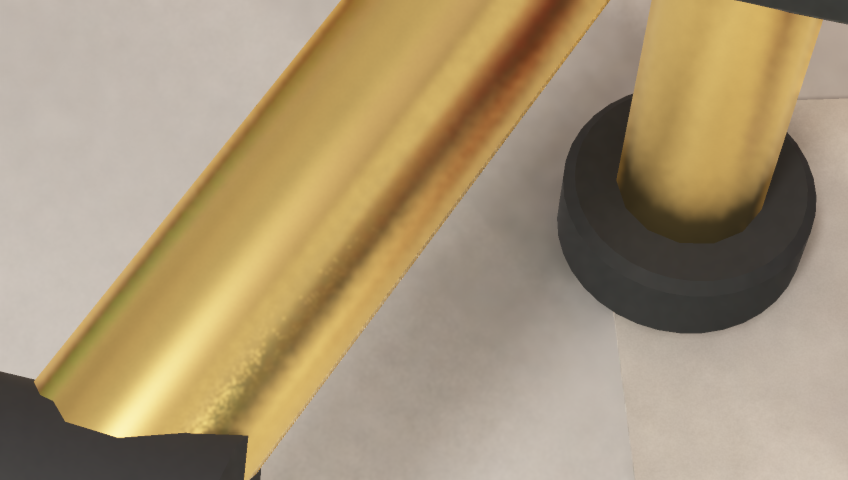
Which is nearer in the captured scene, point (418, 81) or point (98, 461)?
point (98, 461)

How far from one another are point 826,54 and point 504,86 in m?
0.341

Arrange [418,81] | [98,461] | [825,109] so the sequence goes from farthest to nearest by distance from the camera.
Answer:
[825,109], [418,81], [98,461]

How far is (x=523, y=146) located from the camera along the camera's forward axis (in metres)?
0.721

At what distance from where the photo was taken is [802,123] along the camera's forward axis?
727 millimetres

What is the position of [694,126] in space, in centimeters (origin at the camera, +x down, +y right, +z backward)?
(-3.8, 8.9, -59.7)

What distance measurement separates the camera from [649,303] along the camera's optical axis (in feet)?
2.155

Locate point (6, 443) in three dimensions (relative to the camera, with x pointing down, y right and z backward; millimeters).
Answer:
(45, -91, -395)

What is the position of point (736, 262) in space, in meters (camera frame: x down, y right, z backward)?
(0.008, 0.113, -0.650)

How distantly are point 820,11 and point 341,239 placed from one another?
0.183 meters

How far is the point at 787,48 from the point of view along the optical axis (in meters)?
0.563

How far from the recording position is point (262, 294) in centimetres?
41.5

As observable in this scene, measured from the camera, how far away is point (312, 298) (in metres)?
0.420

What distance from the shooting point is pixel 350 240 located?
424mm

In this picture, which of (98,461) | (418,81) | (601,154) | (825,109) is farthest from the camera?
(825,109)

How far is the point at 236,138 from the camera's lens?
17.34 inches

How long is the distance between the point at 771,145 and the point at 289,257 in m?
0.248

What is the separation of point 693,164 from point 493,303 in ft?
0.351

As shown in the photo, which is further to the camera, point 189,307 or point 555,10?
point 555,10

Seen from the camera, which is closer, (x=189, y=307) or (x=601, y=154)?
(x=189, y=307)

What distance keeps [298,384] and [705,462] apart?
0.858 feet

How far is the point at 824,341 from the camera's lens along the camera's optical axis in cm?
67.3

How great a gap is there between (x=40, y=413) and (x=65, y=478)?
0.067 ft
